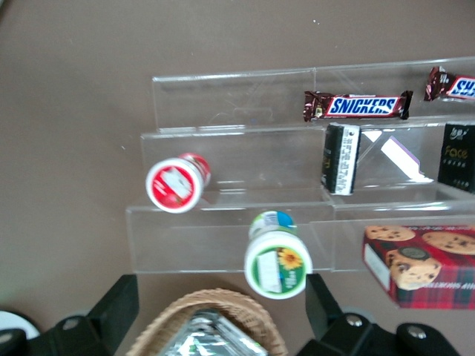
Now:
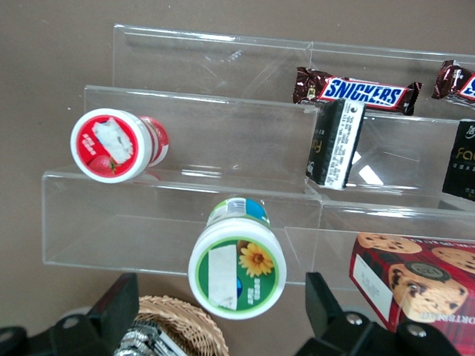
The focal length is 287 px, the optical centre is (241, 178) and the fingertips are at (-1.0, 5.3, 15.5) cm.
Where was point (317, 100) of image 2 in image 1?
[324, 117]
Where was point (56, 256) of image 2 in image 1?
[142, 266]
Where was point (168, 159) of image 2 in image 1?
[212, 183]
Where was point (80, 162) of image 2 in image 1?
[156, 201]
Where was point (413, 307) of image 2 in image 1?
[403, 280]
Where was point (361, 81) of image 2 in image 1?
[359, 96]
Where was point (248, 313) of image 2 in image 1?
[288, 294]
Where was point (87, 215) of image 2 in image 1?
[162, 235]
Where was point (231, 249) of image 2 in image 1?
[272, 254]
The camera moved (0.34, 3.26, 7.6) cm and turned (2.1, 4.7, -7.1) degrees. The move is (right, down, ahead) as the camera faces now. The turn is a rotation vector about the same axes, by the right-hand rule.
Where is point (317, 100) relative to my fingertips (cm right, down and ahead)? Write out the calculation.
Same point in image 1: (324, 117)
Lens distortion: small
Corrected for the turn = (324, 117) rotated by (-2.1, -4.7, 7.1) degrees = (305, 138)
Parallax in y = 138 − 100 = 38 px
Pixels from centre = 138 − 178 = -40 px
Depth = (focal length × move down − pixels from centre × move ahead) / parallax = (287 × 3.26 − (-40) × 7.6) / 38 = (935.62 − (-304)) / 38 = 1239.62 / 38 = 32.6 cm
Right of the camera = (x − centre x) × depth / focal length = (317 − 241) × 32.6 / 287 = 8.6 cm
Down from the camera = (y − centre y) × depth / focal length = (100 − 178) × 32.6 / 287 = -8.9 cm
Offset = (right, down, depth) − fingertips = (8.6, -8.9, 32.6) − (-1.0, 5.3, 15.5) = (9.6, -14.2, 17.1) cm
Between the fingers? no
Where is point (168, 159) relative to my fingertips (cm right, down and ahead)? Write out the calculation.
Same point in image 1: (212, 183)
Lens distortion: small
Corrected for the turn = (212, 183) rotated by (-2.1, -4.7, 7.1) degrees = (187, 188)
Parallax in y = 188 − 159 = 29 px
Pixels from centre = 188 − 178 = 10 px
Depth = (focal length × move down − pixels from centre × move ahead) / parallax = (287 × 3.26 − 10 × 7.6) / 29 = (935.62 − 76) / 29 = 859.62 / 29 = 29.6 cm
Right of the camera = (x − centre x) × depth / focal length = (168 − 241) × 29.6 / 287 = -7.5 cm
Down from the camera = (y − centre y) × depth / focal length = (159 − 178) × 29.6 / 287 = -2.0 cm
Offset = (right, down, depth) − fingertips = (-7.5, -2.0, 29.6) − (-1.0, 5.3, 15.5) = (-6.5, -7.3, 14.1) cm
Between the fingers? no
